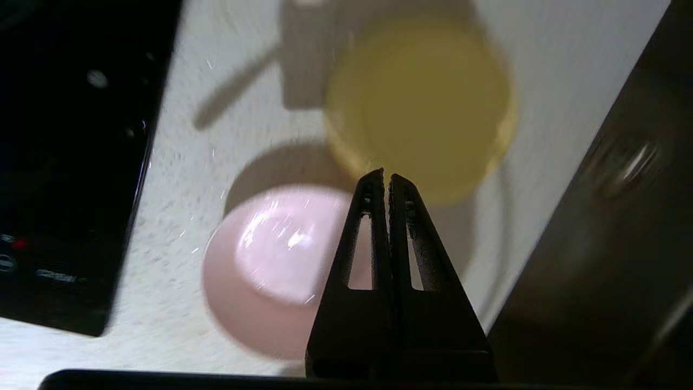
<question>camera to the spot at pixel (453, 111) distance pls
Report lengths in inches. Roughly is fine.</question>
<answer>9 in</answer>
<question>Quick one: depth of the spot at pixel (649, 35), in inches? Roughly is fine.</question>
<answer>10 in</answer>
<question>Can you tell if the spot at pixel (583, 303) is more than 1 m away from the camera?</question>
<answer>No</answer>
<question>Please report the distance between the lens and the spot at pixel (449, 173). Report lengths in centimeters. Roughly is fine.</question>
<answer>24 cm</answer>
